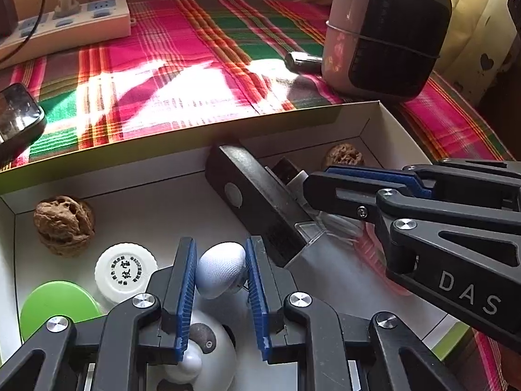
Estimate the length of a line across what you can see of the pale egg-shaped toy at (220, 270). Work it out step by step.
Real size ≈ 2.0 cm
Opposite edges: (218, 243), (223, 294)
Size in the image = √((223 − 218)² + (294 − 243)²) = 51 px
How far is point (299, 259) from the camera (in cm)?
13.5
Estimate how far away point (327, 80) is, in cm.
22.9
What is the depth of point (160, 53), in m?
0.247
